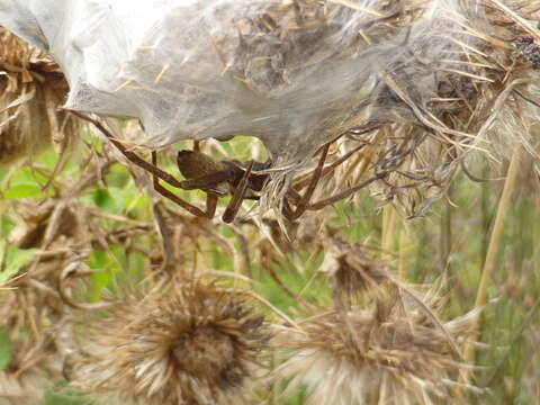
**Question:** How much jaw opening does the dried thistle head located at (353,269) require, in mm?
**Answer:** My estimate is 13 mm.

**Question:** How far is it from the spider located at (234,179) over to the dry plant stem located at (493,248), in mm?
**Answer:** Straight line: 122 mm.

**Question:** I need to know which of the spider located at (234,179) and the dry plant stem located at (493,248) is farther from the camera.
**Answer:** The dry plant stem, I'd say.

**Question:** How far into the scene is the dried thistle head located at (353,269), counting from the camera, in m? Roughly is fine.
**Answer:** Roughly 0.27 m from the viewpoint.

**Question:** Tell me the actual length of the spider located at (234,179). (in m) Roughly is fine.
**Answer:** It comes to about 0.04 m.

